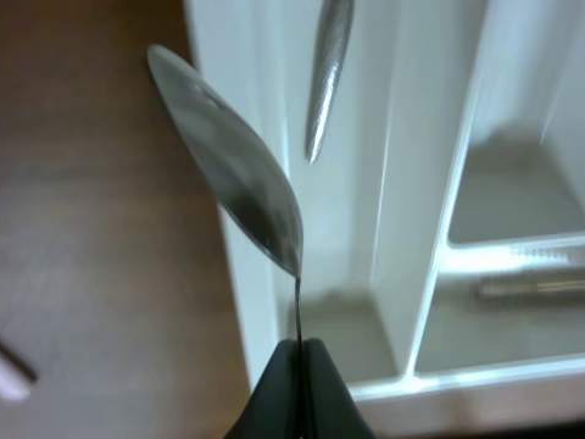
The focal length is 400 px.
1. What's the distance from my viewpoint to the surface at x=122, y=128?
18.2 centimetres
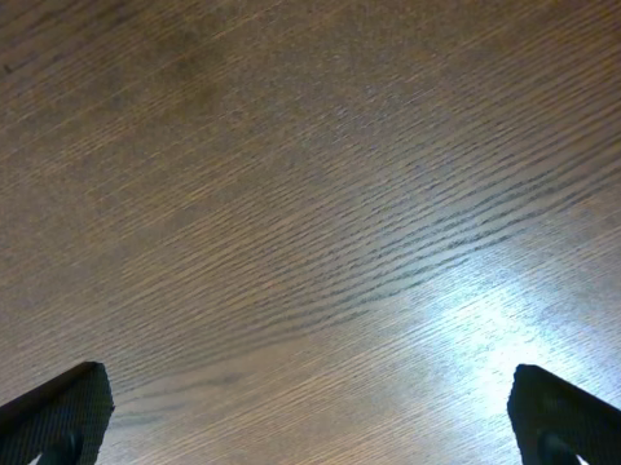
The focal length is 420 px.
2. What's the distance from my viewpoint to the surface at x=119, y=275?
20.1 centimetres
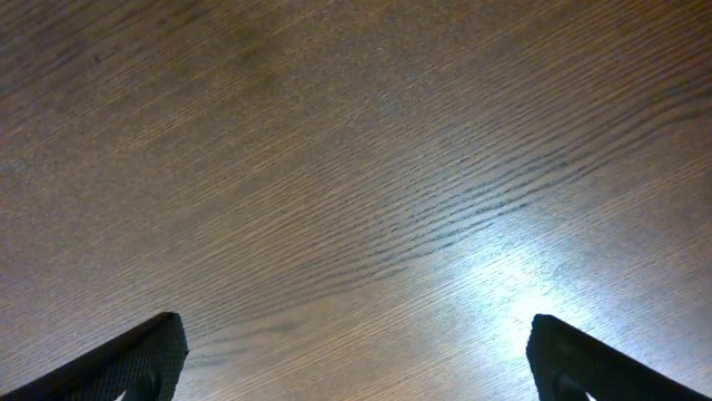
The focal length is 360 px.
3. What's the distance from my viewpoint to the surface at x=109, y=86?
17.5 centimetres
